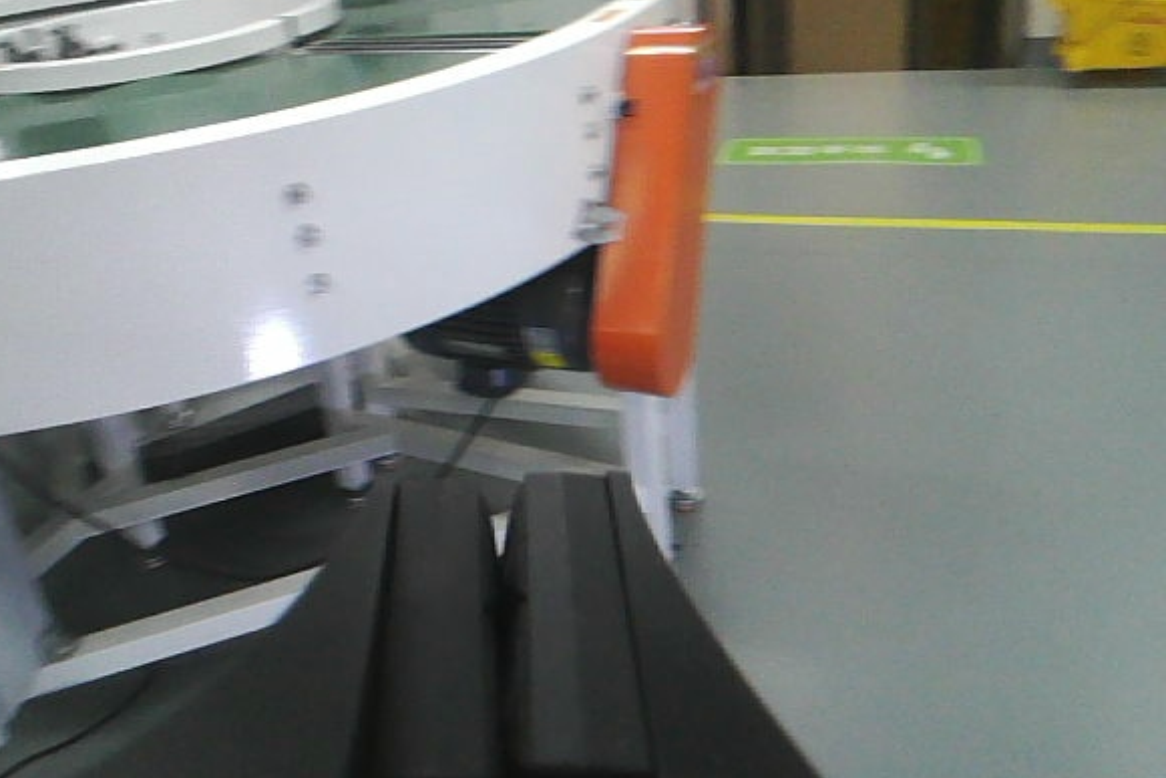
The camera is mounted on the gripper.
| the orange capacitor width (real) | 4.3 inches. |
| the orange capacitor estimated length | 16.5 inches. |
